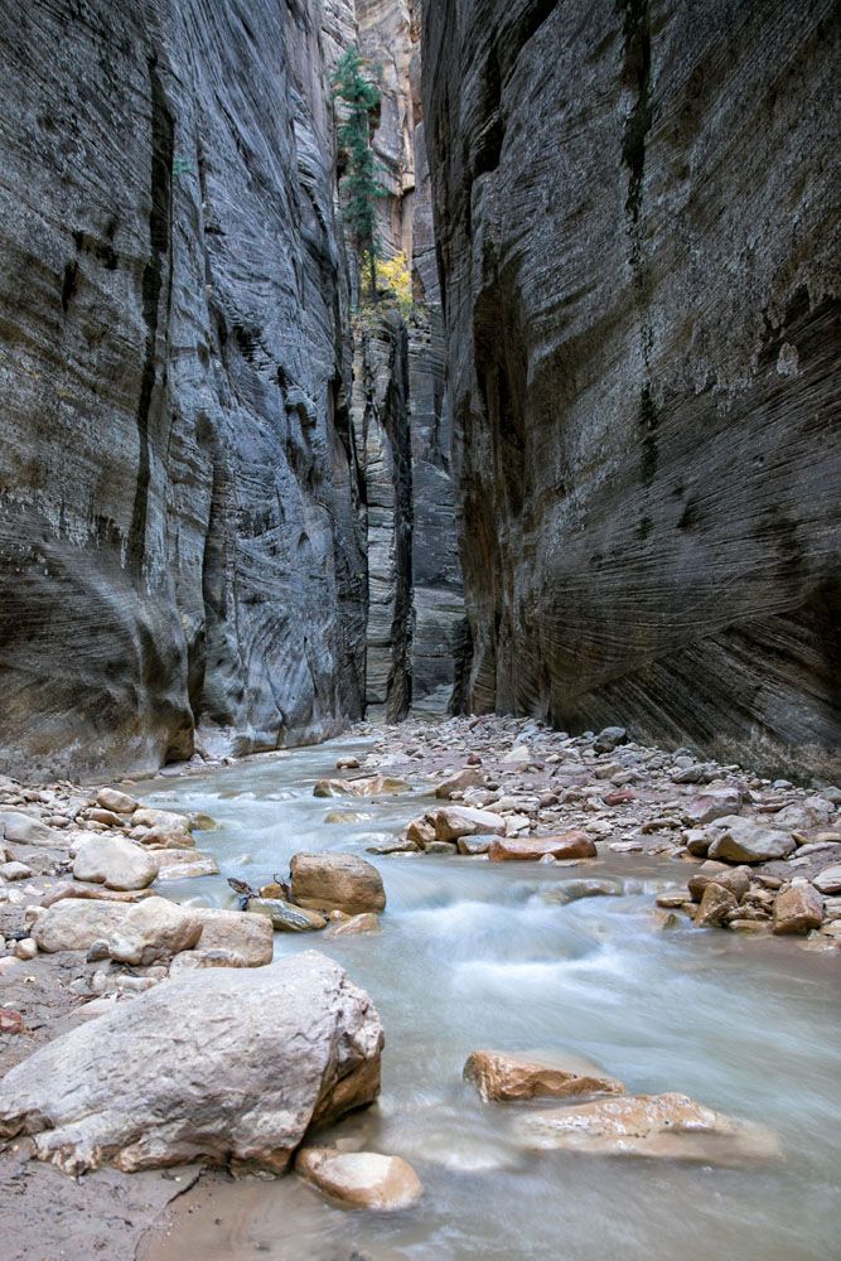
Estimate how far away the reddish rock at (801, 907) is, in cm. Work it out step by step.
Edges: (799, 878), (799, 935)
Physical span ≈ 25.1 cm
Span in the image = 935 - 878 = 57 px
Focal length ≈ 810 px
Depth = focal length × physical span / span in the image = 810 × 25.1 / 57 = 356.7 cm
